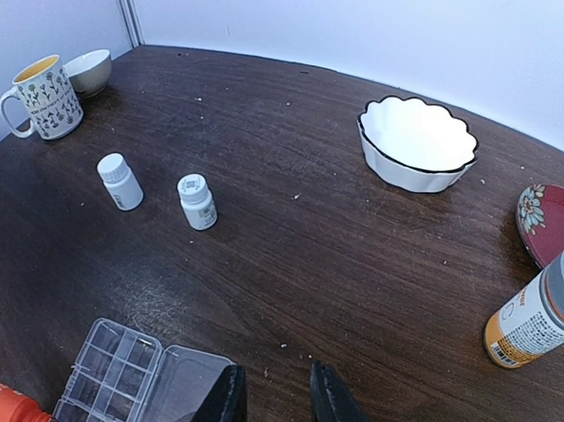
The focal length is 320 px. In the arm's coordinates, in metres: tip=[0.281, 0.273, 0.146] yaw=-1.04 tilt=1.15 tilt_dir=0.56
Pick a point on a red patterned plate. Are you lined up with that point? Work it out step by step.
Red patterned plate: at (543, 218)
Spot straight below the gripper: (290, 415)
Gap right in the picture ≈ 0.296 m
Gap up in the picture ≈ 0.152 m
Picture right, in the arm's axes = (cos(yaw), sin(yaw)) = (cos(-1.04), sin(-1.04)) = (0.506, -0.862)
Picture up, in the arm's axes = (-sin(yaw), cos(yaw)) = (0.862, 0.506)
Move = gap right · picture right + gap up · picture up = 0.296 · (0.506, -0.862) + 0.152 · (0.862, 0.506) = (0.281, -0.178) m
New position = tip + move = (0.281, 0.273) + (0.281, -0.178) = (0.562, 0.095) m
Distance to move = √(0.281² + (-0.178)²) = 0.333 m
Lined up (within 0.02 m)? 0.333 ≥ 0.02, so no
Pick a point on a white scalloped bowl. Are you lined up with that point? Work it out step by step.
White scalloped bowl: at (418, 148)
Spot straight below the gripper: (290, 415)
Gap right in the picture ≈ 0.164 m
Gap up in the picture ≈ 0.268 m
Picture right, in the arm's axes = (cos(yaw), sin(yaw)) = (cos(-1.04), sin(-1.04)) = (0.506, -0.862)
Picture up, in the arm's axes = (-sin(yaw), cos(yaw)) = (0.862, 0.506)
Move = gap right · picture right + gap up · picture up = 0.164 · (0.506, -0.862) + 0.268 · (0.862, 0.506) = (0.314, -0.006) m
New position = tip + move = (0.281, 0.273) + (0.314, -0.006) = (0.595, 0.267) m
Distance to move = √(0.314² + (-0.006)²) = 0.314 m
Lined up (within 0.02 m)? 0.314 ≥ 0.02, so no
